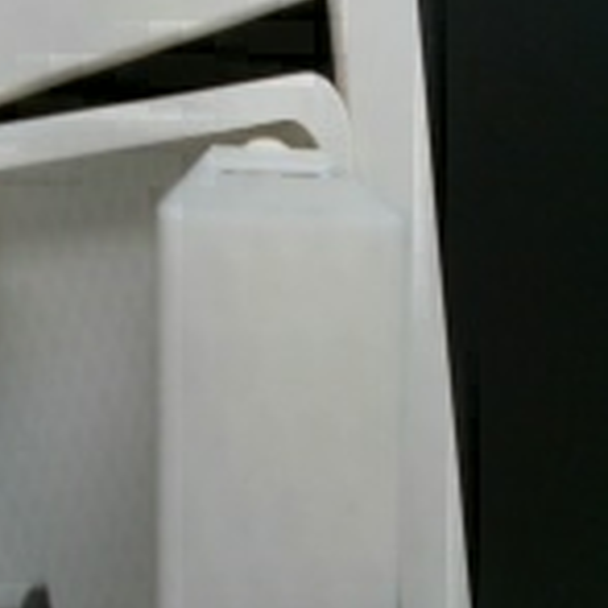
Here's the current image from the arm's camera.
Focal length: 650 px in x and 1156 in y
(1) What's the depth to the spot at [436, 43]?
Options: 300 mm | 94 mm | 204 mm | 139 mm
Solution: 204 mm
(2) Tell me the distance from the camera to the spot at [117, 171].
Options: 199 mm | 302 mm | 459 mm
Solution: 199 mm
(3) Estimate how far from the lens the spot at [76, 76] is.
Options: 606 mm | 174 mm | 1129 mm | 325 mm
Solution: 174 mm
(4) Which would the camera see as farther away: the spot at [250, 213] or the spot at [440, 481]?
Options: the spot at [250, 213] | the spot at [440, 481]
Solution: the spot at [440, 481]
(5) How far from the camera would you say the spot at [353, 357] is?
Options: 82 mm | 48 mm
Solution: 82 mm
